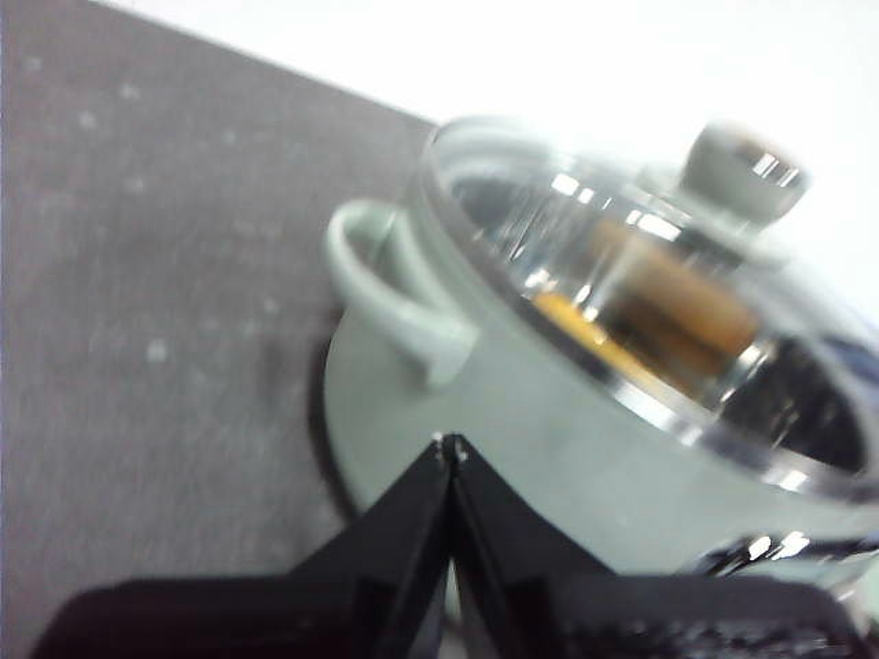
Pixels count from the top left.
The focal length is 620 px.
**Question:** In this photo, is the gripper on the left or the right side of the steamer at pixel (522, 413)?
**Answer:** left

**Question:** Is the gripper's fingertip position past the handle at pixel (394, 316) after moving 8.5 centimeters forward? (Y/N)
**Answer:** Y

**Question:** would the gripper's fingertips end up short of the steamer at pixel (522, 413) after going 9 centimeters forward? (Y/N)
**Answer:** N

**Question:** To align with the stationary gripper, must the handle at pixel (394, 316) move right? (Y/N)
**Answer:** Y

